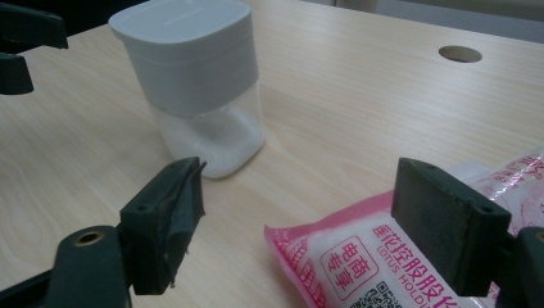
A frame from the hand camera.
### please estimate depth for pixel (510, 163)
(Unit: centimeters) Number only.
15.1

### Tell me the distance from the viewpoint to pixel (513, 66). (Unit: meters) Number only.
0.329

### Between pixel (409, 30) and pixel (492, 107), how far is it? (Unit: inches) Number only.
8.1

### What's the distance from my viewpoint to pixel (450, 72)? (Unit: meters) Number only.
0.328

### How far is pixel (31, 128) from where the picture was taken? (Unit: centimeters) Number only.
29.8

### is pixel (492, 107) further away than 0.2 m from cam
Yep.

